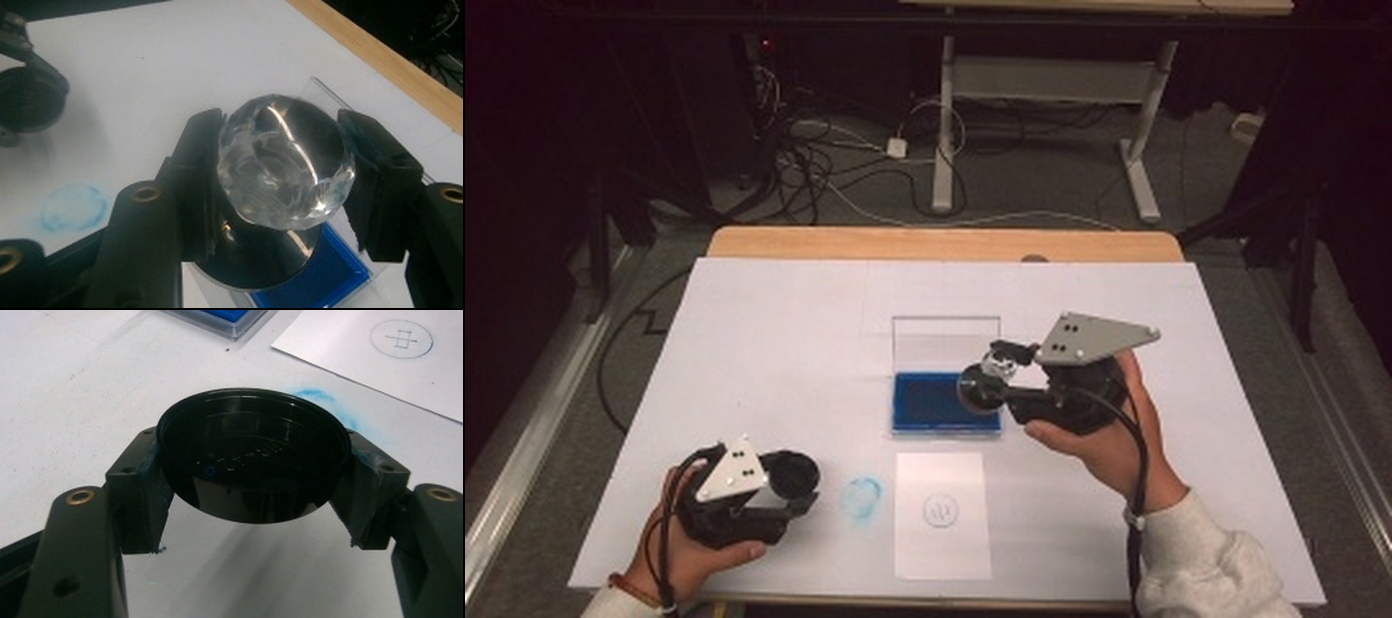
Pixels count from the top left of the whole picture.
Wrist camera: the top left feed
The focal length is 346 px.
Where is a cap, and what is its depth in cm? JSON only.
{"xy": [22, 99], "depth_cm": 26.5}
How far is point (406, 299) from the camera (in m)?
0.256
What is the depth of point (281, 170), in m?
0.084
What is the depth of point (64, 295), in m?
0.059
